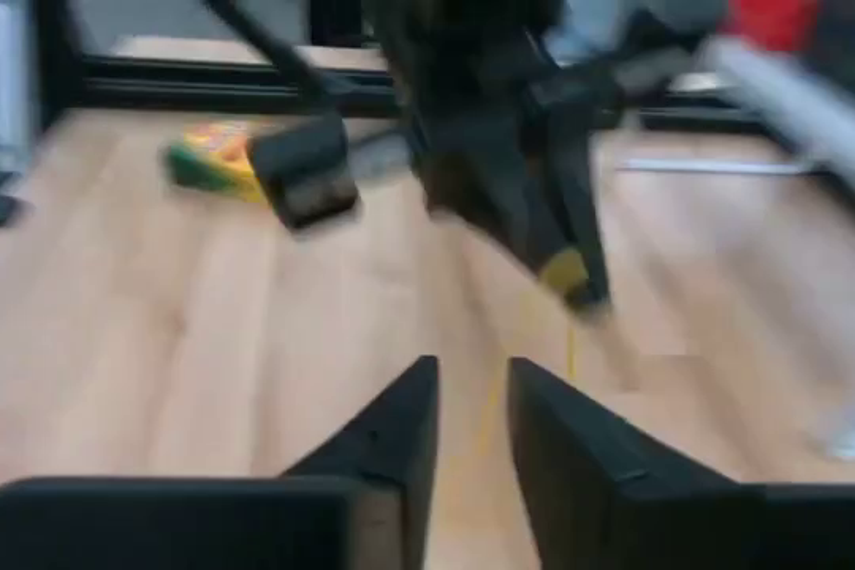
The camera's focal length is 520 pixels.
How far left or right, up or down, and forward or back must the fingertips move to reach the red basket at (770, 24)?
Right: 22.0cm / up: 10.3cm / forward: 29.4cm
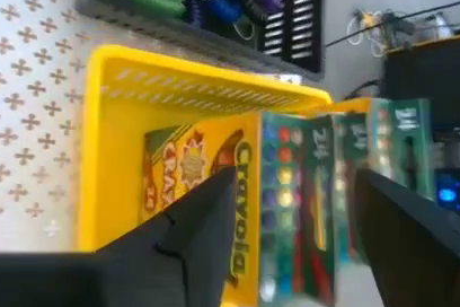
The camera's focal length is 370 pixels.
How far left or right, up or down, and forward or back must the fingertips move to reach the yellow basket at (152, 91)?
Left: 6.9cm / up: 0.4cm / forward: 8.1cm
